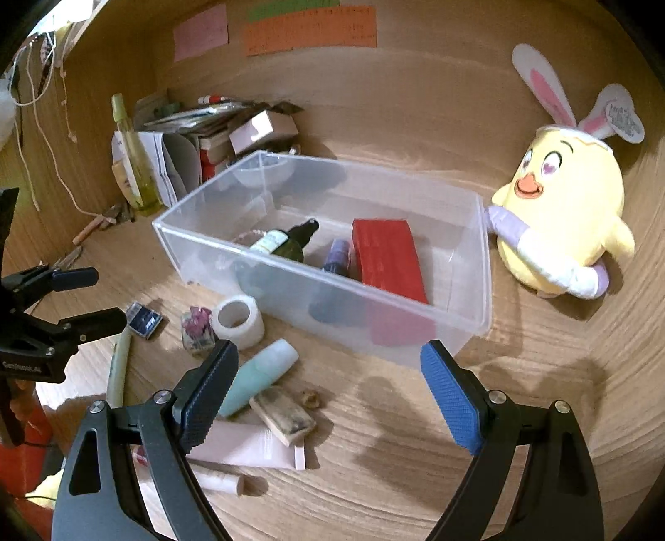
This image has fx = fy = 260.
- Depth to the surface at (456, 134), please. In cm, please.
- Around 26 centimeters.
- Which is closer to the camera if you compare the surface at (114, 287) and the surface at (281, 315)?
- The surface at (281, 315).
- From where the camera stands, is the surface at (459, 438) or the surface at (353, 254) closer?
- The surface at (459, 438).
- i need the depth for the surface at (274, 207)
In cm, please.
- Around 32 centimeters.
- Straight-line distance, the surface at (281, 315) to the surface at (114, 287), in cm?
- Around 23 centimeters.
